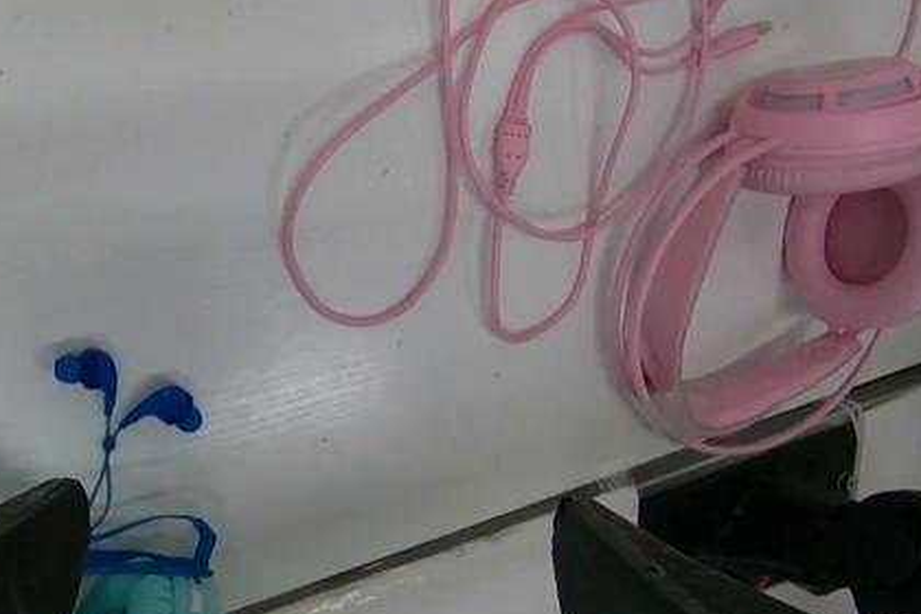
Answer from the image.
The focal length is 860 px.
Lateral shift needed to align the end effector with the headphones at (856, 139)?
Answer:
23.8 cm right
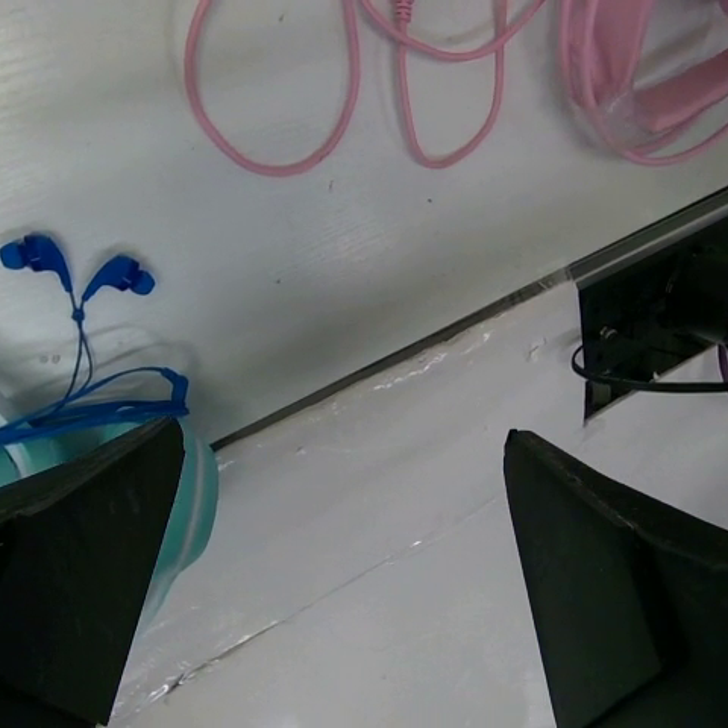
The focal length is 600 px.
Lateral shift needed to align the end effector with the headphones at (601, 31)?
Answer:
13.3 cm right
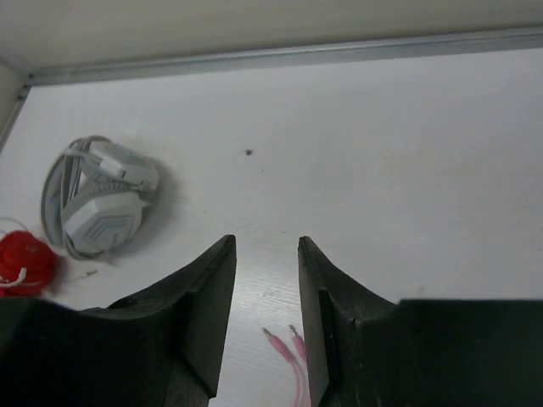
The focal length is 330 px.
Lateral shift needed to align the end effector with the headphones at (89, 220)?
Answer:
22.5 cm left
